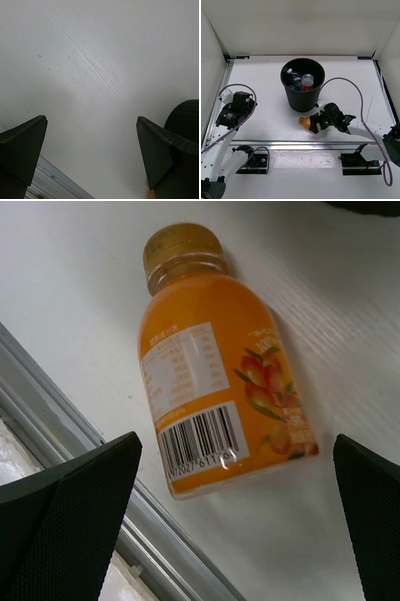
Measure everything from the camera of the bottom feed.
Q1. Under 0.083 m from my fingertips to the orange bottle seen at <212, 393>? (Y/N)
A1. Y

